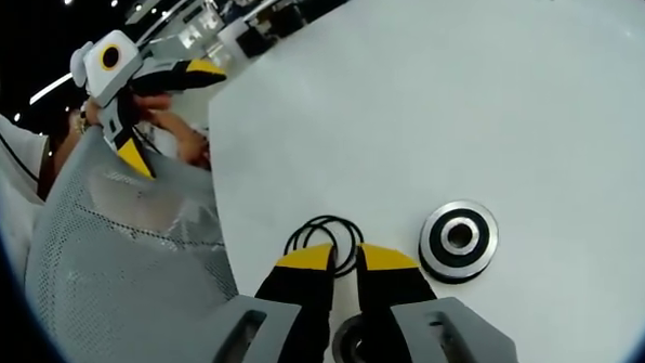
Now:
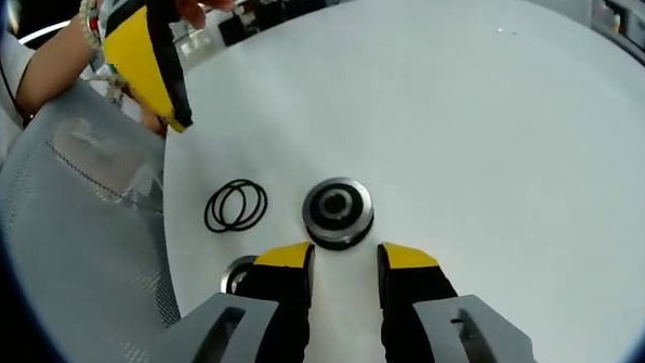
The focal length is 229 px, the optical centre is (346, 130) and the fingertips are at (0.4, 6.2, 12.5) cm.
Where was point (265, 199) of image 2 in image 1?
[360, 236]
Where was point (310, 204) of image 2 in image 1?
[428, 237]
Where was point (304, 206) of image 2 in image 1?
[421, 239]
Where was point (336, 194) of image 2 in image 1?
[458, 224]
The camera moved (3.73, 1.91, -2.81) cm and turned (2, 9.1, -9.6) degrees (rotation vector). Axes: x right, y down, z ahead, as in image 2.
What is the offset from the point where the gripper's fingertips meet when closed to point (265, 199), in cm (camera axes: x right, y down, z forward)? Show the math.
Match in image 1: (360, 236)
Lens distortion: small
With the camera's turn undone = (360, 236) rotated by (-2, -9.1, 9.6) degrees = (305, 245)
Disparity in y = 245 - 199 = 46 px
Pixels from centre = 245 - 130 = 115 px
Depth = (focal length × move down - pixels from centre × move ahead) / disparity = (229 × 1.91 - 115 × (-2.81)) / 46 = (437.39 - (-323.15)) / 46 = 760.54 / 46 = 16.5 cm
Right of the camera ≈ -6.3 cm
Down from the camera ≈ 5.4 cm
From the fingertips = (right, down, depth) - fingertips = (-6.3, 5.4, 16.5) - (0.4, 6.2, 12.5) = (-6.7, -0.8, 4.0) cm
Between the fingers? no
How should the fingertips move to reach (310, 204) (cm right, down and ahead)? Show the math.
Match in image 1: (428, 237)
Lens distortion: too large to triangulate
Depth by eye ≈ 13.2 cm
Right of the camera ≈ -2.2 cm
Down from the camera ≈ 4.4 cm
From the fingertips = (right, down, depth) - fingertips = (-2.2, 4.4, 13.2) - (0.4, 6.2, 12.5) = (-2.6, -1.8, 0.7) cm
Between the fingers? maybe
